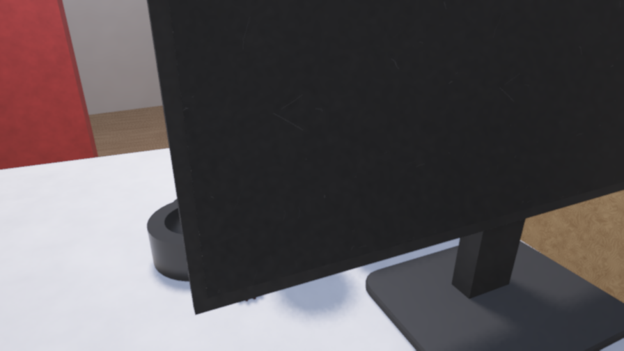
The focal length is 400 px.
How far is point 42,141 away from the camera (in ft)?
6.690

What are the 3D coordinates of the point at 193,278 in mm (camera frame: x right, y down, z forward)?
(-73, 64, 246)

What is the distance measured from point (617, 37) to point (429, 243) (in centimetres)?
22.7

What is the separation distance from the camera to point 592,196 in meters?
0.404

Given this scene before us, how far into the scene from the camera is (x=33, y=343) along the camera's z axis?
0.359 metres

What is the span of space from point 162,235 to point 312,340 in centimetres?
19.6

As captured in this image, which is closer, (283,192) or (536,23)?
(283,192)

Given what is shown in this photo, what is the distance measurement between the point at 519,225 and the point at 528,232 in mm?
616

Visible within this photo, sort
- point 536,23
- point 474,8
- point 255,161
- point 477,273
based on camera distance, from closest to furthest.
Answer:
point 255,161 → point 474,8 → point 536,23 → point 477,273

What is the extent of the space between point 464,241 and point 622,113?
18.5 centimetres

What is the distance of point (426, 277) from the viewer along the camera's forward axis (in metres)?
0.429

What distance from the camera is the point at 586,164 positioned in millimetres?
378

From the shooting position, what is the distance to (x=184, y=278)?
17.15 inches

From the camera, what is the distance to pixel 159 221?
45.9cm

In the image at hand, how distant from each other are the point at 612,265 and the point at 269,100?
0.825m

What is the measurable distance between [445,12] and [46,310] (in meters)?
0.443

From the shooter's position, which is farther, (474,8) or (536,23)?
(536,23)

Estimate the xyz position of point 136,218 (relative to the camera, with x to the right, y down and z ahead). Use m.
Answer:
(-0.245, 0.060, 0.561)

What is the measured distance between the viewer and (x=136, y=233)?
52.5 cm

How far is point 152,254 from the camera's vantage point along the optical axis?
0.450 m

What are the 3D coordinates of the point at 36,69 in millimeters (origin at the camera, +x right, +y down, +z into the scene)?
(-1315, -507, 1915)

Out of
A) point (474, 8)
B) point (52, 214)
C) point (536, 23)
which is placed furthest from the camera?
point (52, 214)

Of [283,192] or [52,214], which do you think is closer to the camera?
[283,192]
